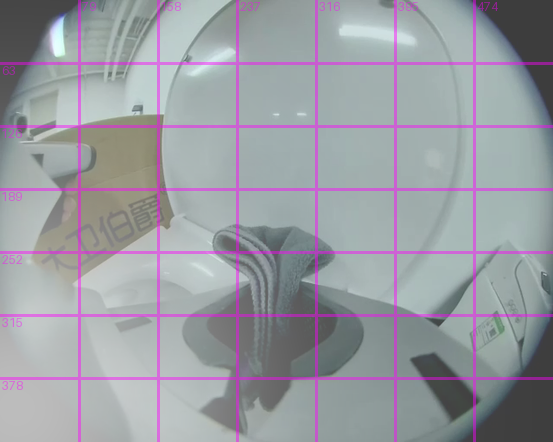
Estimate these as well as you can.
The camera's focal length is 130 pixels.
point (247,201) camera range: 13.8 centimeters
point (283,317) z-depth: 7.5 centimeters
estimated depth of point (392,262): 8.7 centimeters
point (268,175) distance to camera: 11.7 centimeters
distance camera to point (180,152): 16.1 centimeters
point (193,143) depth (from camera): 14.6 centimeters
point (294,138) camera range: 9.6 centimeters
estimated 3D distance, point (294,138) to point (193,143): 14.1 centimeters
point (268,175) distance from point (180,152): 16.0 centimeters
